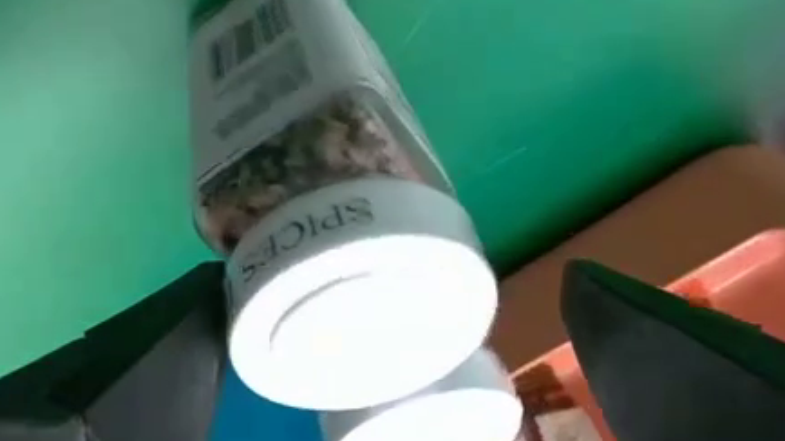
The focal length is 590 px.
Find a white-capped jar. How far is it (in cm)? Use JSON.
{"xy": [331, 217], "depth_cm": 8.9}
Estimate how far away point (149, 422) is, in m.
0.07
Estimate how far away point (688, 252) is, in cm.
22.0
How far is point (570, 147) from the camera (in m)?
0.24
